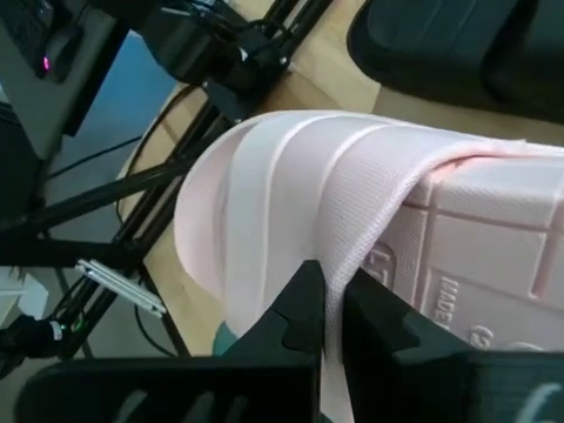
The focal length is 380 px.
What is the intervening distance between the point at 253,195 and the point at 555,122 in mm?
200

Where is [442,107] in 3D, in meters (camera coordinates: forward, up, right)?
(0.264, 0.073, 0.113)

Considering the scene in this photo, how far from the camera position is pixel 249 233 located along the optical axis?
0.136 metres

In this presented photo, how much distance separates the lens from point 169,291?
2.052 feet

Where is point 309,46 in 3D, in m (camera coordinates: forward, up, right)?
(0.531, 0.230, 0.039)

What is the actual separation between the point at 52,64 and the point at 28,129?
0.557ft

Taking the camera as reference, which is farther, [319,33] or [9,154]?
[9,154]

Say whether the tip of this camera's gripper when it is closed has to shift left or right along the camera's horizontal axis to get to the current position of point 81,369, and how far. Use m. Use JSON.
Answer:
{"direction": "left", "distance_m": 0.033}

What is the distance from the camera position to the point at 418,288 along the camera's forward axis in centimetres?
10.7

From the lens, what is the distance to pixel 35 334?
68.9 centimetres

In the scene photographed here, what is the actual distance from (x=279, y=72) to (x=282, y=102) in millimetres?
43

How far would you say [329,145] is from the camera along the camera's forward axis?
0.113 m

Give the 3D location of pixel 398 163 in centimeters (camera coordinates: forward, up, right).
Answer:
(9.5, 1.2, 2.9)

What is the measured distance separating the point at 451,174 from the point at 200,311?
53.4 centimetres

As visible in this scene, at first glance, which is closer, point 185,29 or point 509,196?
point 509,196

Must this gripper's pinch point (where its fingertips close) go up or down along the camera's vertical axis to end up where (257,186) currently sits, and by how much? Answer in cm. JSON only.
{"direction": "up", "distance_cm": 2.8}

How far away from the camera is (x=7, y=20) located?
3.195 ft

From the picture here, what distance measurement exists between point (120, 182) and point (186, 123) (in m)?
0.169

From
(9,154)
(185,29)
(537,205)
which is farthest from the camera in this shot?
(9,154)

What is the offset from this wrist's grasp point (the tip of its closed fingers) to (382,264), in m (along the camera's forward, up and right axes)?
(0.004, 0.003, 0.015)

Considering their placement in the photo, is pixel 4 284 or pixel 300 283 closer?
pixel 300 283

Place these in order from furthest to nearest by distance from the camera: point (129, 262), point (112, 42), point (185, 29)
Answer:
point (112, 42), point (129, 262), point (185, 29)

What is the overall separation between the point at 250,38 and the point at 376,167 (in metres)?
0.485

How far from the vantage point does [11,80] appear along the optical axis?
3.165 ft

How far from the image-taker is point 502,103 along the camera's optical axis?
0.213 m

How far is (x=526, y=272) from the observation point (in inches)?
3.47

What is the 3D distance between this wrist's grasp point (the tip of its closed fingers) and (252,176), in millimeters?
48
